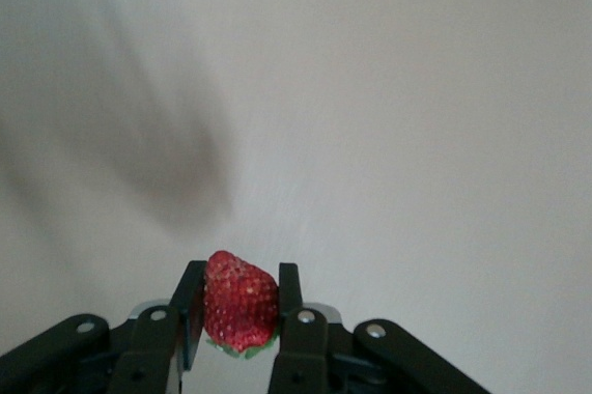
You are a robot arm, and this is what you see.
| depth of the strawberry | 13 cm |
